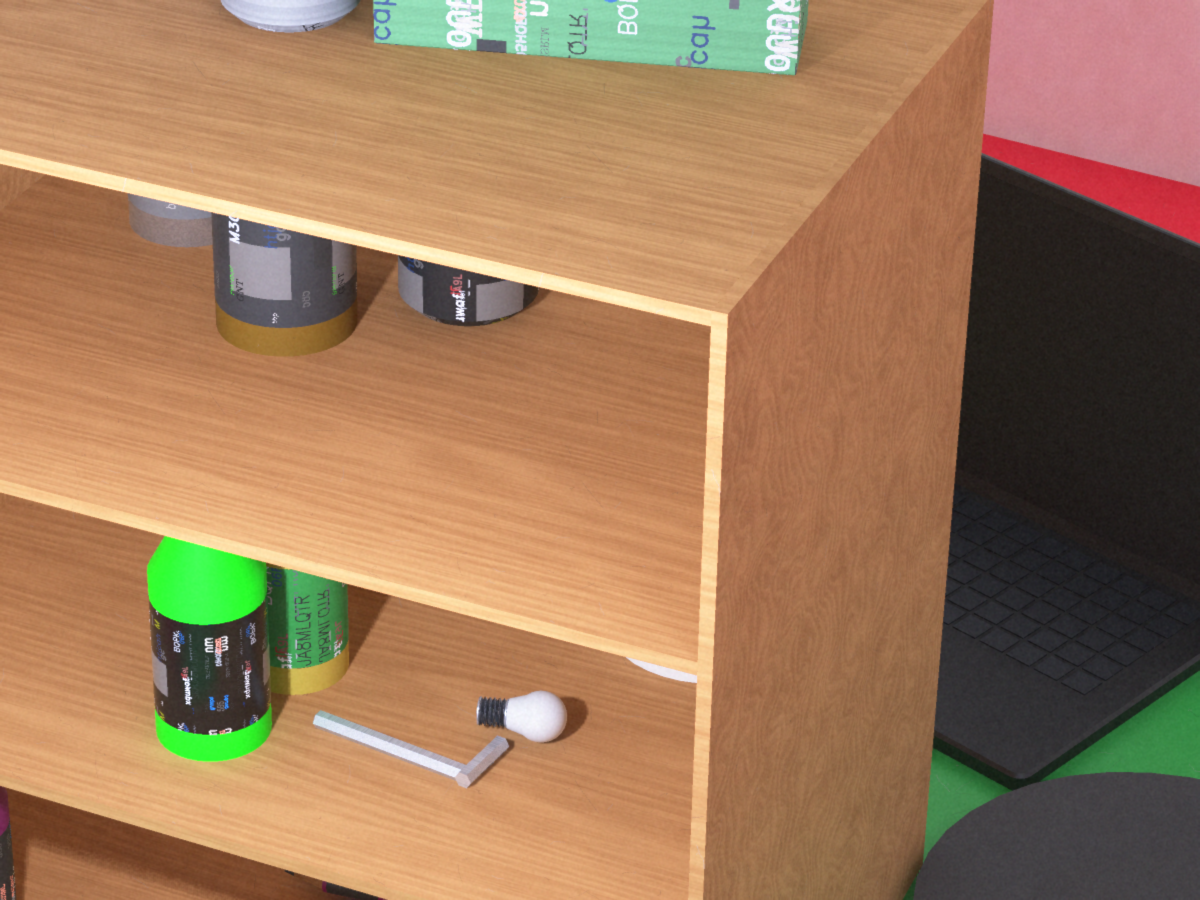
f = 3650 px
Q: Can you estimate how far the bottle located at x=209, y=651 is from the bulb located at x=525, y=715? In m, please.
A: 0.15
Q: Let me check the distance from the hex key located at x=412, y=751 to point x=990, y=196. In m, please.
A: 0.64
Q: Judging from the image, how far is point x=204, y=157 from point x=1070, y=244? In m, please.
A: 0.77
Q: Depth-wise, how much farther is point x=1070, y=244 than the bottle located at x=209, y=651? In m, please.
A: 0.48
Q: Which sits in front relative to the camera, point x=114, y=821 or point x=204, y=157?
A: point x=204, y=157
